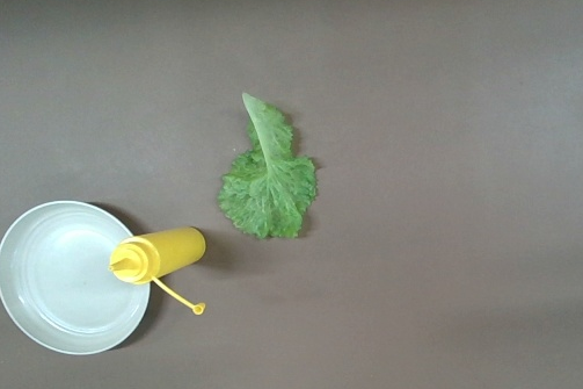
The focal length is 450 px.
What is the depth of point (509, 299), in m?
0.56
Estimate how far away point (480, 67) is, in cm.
52.9
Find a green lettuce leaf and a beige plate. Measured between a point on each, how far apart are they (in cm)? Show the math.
Green lettuce leaf: pixel (270, 184), depth ≈ 54.3 cm
Beige plate: pixel (58, 274), depth ≈ 57.8 cm
Gap across the image ≈ 30.4 cm
Depth gap = 57.8 - 54.3 = 3.5 cm
Total distance = sqrt(gap across the image^2 + depth gap^2) = sqrt(30.4^2 + 3.5^2) = 30.6 cm
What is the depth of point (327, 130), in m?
0.55
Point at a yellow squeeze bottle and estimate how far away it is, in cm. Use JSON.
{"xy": [164, 256], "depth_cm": 45.1}
